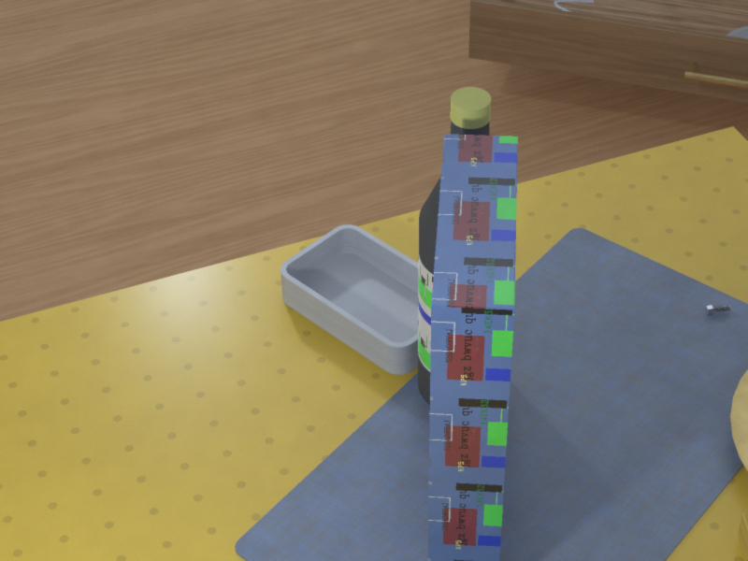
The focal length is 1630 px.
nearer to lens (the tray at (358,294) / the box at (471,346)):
the box
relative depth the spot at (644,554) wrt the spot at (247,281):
-0.25 metres
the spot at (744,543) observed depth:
1.27 metres
